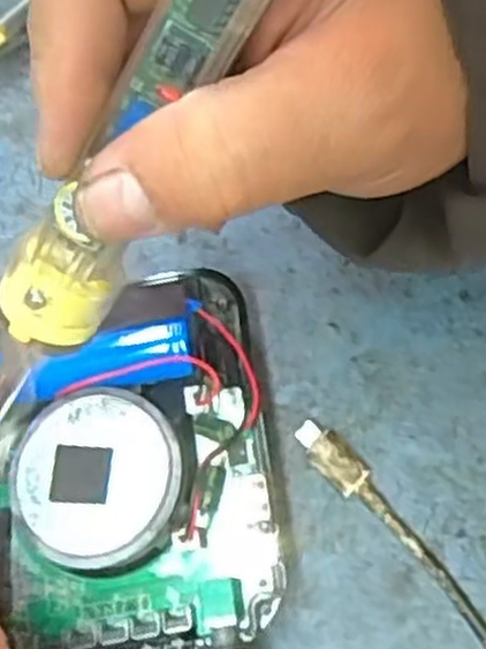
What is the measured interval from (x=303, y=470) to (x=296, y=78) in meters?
0.152

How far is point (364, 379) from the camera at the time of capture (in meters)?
0.289

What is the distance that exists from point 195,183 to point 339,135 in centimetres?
3.1

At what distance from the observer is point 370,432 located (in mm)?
284

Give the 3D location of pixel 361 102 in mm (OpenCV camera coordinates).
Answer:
(24, -45, 167)

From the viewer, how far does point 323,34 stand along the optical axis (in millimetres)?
169

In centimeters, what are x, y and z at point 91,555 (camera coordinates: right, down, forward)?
(-4.0, 6.1, 24.4)

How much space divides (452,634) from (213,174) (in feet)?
0.567

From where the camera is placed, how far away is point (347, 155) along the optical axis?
17.1 centimetres

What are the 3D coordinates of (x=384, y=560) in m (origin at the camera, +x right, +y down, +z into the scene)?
(0.044, 0.072, 0.273)

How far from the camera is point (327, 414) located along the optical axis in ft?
0.944

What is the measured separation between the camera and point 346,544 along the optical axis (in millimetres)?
275

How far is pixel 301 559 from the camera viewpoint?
0.275 meters

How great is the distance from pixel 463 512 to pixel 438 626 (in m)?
0.034

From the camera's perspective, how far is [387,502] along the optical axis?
0.909ft

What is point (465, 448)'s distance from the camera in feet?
0.916
